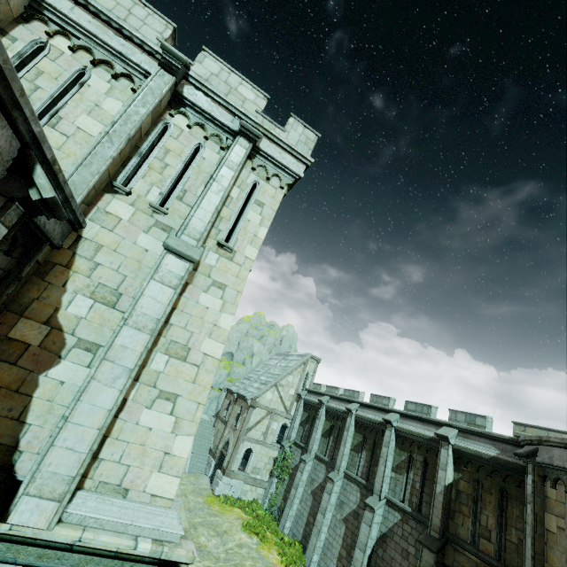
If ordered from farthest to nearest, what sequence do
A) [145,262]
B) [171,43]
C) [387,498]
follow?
[387,498]
[171,43]
[145,262]

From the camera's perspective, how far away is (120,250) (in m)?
6.74

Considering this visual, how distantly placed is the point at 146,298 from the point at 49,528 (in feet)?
13.5

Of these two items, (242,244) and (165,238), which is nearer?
(165,238)

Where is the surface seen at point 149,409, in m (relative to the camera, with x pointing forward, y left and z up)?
(6.13, 2.90, -2.73)

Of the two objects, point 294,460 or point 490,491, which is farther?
point 294,460

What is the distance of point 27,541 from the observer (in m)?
4.55

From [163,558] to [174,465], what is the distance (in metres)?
1.44

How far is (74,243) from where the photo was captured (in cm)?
636

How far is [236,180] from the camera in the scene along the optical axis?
8.56 m

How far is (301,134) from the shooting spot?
32.0 feet

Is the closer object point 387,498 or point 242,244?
point 242,244

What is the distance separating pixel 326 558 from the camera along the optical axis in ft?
54.4

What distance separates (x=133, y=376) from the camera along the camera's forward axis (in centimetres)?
573

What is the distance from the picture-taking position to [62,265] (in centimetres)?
614

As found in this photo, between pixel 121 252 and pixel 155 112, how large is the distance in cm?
398

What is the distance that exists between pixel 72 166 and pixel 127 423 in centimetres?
603

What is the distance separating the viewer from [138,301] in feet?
20.2

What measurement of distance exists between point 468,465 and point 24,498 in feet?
52.7

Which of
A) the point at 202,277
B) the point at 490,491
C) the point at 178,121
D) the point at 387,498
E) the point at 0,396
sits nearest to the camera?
the point at 0,396

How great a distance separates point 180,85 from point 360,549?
71.3ft

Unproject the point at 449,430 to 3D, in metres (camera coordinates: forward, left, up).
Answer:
(14.12, -8.27, -7.30)

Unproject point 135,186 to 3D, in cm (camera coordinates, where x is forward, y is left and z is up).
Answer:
(728, 379, 249)
